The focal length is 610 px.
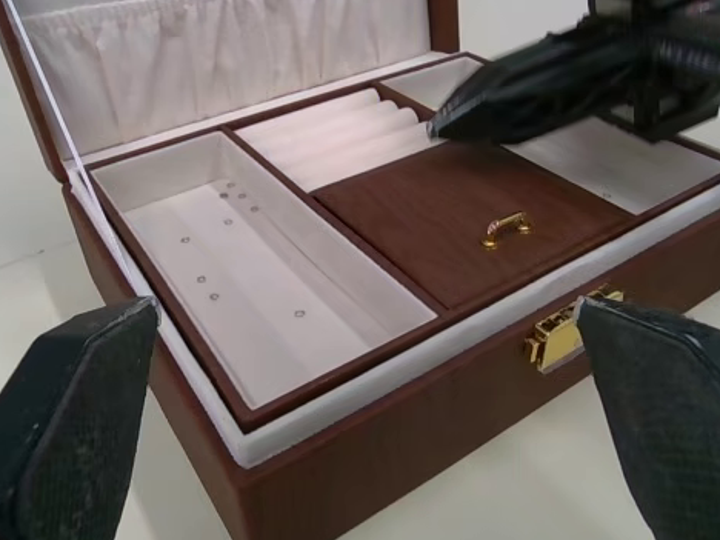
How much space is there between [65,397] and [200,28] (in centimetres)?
25.3

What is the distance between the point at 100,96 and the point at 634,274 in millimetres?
227

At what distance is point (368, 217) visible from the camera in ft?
0.72

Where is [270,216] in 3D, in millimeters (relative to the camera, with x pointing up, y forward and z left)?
(22, 251, 38)

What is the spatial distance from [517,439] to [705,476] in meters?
0.14

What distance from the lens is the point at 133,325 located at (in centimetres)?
8.7

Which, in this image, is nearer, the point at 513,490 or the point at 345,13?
the point at 513,490

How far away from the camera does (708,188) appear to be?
22.4cm

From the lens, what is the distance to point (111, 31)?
0.838 feet

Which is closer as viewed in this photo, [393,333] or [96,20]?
[393,333]

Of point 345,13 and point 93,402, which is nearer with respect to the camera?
point 93,402

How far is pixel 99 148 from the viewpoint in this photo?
0.870 ft

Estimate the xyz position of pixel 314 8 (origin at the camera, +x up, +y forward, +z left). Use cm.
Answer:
(13.6, 31.1, 2.4)

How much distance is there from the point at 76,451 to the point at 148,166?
21.7cm

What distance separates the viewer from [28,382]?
66 millimetres

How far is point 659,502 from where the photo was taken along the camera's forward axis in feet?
0.27

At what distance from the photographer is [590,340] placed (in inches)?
3.90

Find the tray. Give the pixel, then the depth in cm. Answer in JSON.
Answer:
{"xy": [439, 222], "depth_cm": 21.6}
